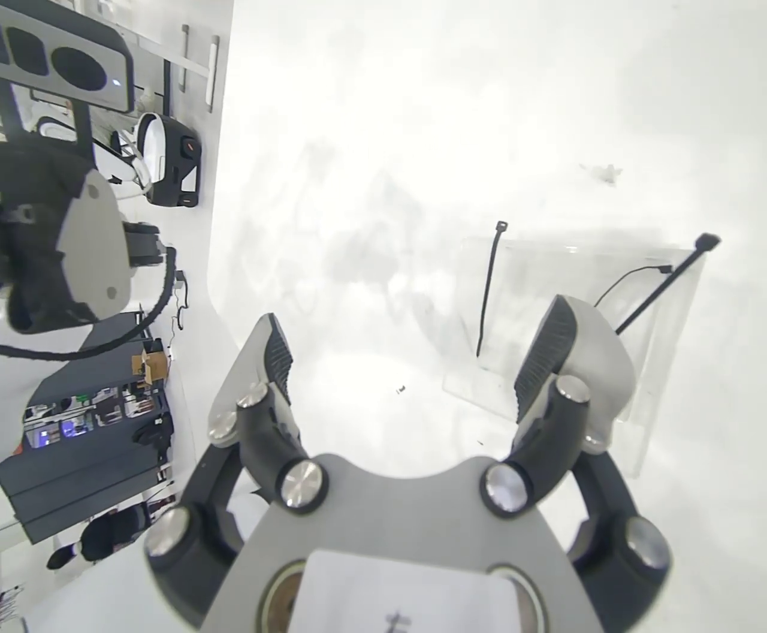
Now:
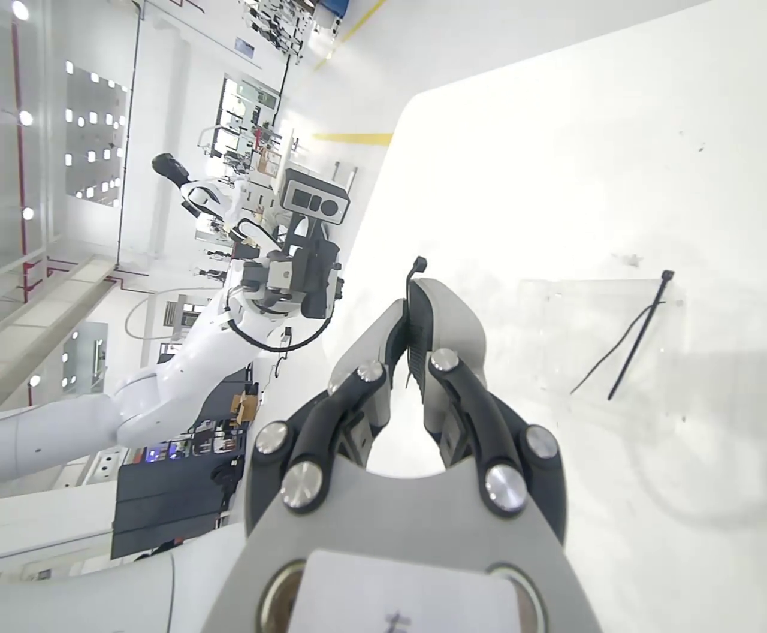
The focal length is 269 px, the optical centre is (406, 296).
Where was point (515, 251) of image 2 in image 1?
[445, 163]
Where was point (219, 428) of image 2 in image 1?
[126, 392]
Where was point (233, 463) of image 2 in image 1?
[158, 421]
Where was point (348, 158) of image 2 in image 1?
[200, 18]
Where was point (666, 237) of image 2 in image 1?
[658, 134]
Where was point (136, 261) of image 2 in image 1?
out of view
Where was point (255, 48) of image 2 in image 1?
out of view
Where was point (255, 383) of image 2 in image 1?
[156, 339]
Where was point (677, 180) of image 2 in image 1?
[685, 35]
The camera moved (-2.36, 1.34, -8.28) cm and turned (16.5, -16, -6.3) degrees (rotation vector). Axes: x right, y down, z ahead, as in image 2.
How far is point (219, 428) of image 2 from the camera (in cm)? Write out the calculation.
In image 1: (126, 392)
Lens distortion: small
With the camera's turn undone = (126, 392) rotated by (-16.5, 16, 6.3) degrees = (217, 431)
Disparity in y = 431 − 428 = 3 px, too small to triangulate
Depth by eye ≈ 504.8 cm
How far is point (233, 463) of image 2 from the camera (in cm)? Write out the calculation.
In image 1: (158, 421)
Lens distortion: small
With the camera's turn undone = (158, 421) rotated by (-16.5, 16, 6.3) degrees = (230, 467)
Disparity in y = 467 − 463 = 4 px, too small to triangulate
Depth by eye ≈ 504.3 cm
